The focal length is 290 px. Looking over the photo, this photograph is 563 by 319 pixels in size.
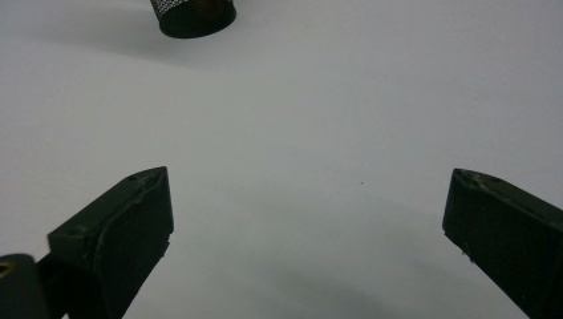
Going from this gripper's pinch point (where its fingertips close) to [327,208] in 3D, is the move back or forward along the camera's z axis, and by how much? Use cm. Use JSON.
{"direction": "forward", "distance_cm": 4.0}

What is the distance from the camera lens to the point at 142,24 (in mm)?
318

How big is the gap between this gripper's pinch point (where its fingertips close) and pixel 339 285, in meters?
0.054

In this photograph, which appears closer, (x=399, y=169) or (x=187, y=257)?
(x=187, y=257)

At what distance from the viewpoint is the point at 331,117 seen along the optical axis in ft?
0.646

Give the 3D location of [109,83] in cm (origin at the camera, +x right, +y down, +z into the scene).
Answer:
(-14.8, -6.6, 24.7)

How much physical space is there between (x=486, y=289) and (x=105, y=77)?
0.999 ft

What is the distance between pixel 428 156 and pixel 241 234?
116 mm

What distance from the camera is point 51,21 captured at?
1.125ft

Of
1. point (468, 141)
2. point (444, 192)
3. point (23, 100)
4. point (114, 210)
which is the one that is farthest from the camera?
point (23, 100)

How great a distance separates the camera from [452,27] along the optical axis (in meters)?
0.262

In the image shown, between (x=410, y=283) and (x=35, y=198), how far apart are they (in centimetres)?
21.3

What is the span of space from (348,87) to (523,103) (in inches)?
4.56

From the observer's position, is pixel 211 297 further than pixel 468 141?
No

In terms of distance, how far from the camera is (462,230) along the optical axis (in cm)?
8.1

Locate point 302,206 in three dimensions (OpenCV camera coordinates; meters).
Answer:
(0.011, 0.025, 0.155)

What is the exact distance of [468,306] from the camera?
118 millimetres

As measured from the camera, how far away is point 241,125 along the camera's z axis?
200mm

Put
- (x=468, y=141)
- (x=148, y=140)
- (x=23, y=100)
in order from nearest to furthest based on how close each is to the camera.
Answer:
(x=468, y=141) < (x=148, y=140) < (x=23, y=100)

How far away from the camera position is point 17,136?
0.693 ft

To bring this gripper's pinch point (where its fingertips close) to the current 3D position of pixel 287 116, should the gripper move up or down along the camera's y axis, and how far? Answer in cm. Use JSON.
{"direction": "up", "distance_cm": 3.6}

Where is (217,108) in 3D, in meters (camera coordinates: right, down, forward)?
(-0.047, -0.038, 0.214)

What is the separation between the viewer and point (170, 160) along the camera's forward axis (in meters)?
0.184

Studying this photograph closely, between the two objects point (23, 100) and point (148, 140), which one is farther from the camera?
point (23, 100)

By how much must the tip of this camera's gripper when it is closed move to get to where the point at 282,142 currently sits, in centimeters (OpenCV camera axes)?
(-0.8, -1.7, 7.3)

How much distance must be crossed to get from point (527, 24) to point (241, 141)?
0.276m
